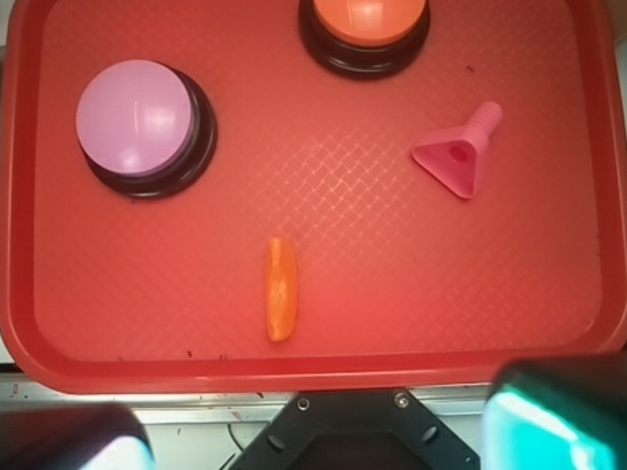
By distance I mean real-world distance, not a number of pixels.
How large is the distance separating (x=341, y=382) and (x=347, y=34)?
0.700 ft

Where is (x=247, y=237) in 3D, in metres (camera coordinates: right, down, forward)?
(-0.042, 0.001, 0.286)

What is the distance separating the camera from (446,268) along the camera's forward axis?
28.5cm

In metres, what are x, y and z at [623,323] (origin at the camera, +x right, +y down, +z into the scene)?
(0.200, 0.056, 0.271)

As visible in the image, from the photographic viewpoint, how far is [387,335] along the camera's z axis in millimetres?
279

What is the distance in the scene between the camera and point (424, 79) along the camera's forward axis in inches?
11.94

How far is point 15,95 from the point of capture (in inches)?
11.20

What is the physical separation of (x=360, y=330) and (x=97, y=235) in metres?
0.178

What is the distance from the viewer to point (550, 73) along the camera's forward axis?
306 mm

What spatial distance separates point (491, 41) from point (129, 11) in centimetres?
24.9

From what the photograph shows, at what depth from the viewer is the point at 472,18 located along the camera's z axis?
0.311 metres

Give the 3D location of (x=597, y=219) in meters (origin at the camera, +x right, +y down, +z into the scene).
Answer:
(0.192, -0.012, 0.292)

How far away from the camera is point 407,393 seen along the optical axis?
0.857ft

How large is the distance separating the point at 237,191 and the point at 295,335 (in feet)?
0.327

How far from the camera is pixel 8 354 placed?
260 mm

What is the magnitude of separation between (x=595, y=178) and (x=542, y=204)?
0.142 ft

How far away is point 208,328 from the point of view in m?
0.278

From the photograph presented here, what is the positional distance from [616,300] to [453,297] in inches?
4.27
